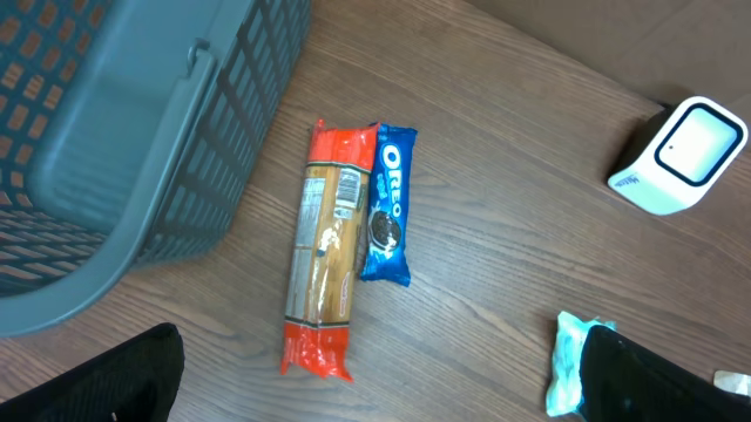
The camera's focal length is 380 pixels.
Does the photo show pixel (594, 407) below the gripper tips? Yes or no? Yes.
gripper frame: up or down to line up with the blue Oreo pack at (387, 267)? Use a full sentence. In the gripper's own frame, pointing straight at the blue Oreo pack at (387, 267) requires the gripper to move down.
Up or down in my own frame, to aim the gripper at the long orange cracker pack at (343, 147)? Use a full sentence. In the gripper's own frame, pointing straight at the long orange cracker pack at (343, 147) requires the gripper to move down.
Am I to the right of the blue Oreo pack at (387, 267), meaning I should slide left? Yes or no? no
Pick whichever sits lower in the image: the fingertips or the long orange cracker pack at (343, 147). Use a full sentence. In the image, the fingertips appear lower than the long orange cracker pack at (343, 147).
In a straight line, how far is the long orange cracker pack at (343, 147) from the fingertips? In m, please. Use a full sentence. The gap between the jaw tips and the long orange cracker pack at (343, 147) is about 0.37 metres.
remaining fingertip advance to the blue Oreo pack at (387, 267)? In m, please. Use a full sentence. Along where the gripper points, the separation between its tips and the blue Oreo pack at (387, 267) is 0.30 metres.
